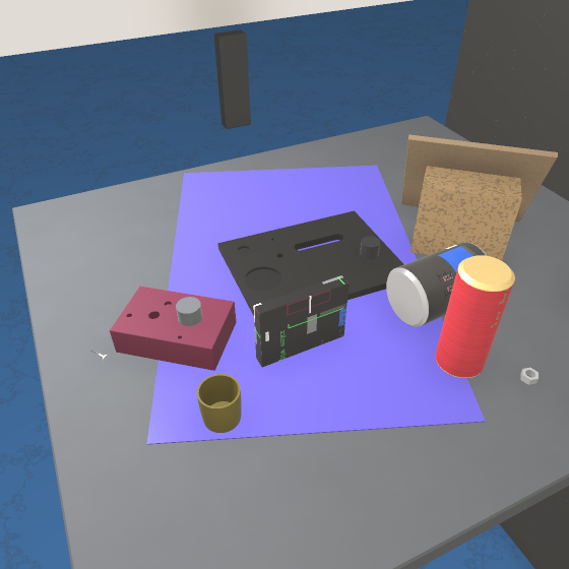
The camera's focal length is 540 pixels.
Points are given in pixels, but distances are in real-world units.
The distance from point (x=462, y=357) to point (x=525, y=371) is 8.1 centimeters.
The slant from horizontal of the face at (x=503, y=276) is 1 degree.
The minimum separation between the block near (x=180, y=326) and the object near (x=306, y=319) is 4.0 centimeters.
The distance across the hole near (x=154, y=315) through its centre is 1.3 centimeters.
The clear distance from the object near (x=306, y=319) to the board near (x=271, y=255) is 4.0 centimeters.
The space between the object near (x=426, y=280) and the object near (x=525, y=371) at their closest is 9.7 centimeters.
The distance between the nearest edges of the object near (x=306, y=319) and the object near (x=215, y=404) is 5.4 centimeters.
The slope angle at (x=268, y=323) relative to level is 90 degrees.
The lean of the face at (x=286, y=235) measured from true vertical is 90 degrees.
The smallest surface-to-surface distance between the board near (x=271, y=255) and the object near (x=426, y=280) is 2.1 centimeters.
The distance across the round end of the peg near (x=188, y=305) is 2.8 centimeters.
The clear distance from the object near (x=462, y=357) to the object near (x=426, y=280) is 2.1 centimeters.
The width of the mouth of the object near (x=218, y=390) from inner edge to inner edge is 3.8 centimeters.
